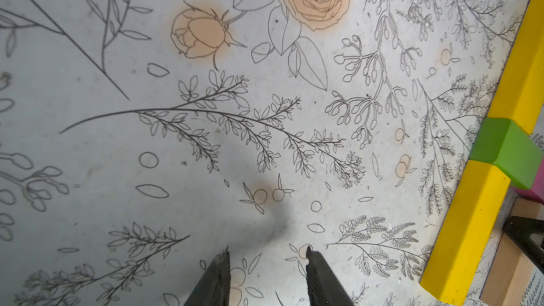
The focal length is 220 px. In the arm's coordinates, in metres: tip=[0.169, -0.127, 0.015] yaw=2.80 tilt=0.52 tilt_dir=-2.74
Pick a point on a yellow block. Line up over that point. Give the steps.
Yellow block: at (484, 184)
Going straight down, the gripper lands at: (256, 250)
Gap right in the picture: about 0.153 m
Gap up in the picture: about 0.014 m
Picture right, in the arm's axes = (cos(yaw), sin(yaw)) = (cos(2.80), sin(2.80)) = (-0.942, 0.335)
Picture up, in the arm's axes = (-sin(yaw), cos(yaw)) = (-0.335, -0.942)
Move = gap right * picture right + gap up * picture up = 0.153 * (-0.942, 0.335) + 0.014 * (-0.335, -0.942) = (-0.149, 0.038) m
Target = tip + move = (0.169, -0.127) + (-0.149, 0.038) = (0.020, -0.089) m
Length of the move = sqrt((-0.149)^2 + 0.038^2) = 0.154 m
Lined up already (within 0.02 m)? 0.154 >= 0.02, so no
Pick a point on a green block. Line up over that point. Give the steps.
Green block: at (503, 147)
Going straight down, the gripper lands at: (256, 250)
Gap right in the picture: about 0.166 m
Gap up in the picture: about 0.037 m
Picture right, in the arm's axes = (cos(yaw), sin(yaw)) = (cos(2.80), sin(2.80)) = (-0.942, 0.335)
Picture up, in the arm's axes = (-sin(yaw), cos(yaw)) = (-0.335, -0.942)
Move = gap right * picture right + gap up * picture up = 0.166 * (-0.942, 0.335) + 0.037 * (-0.335, -0.942) = (-0.169, 0.021) m
Target = tip + move = (0.169, -0.127) + (-0.169, 0.021) = (0.000, -0.106) m
Length of the move = sqrt((-0.169)^2 + 0.021^2) = 0.170 m
Lined up already (within 0.02 m)? 0.170 >= 0.02, so no
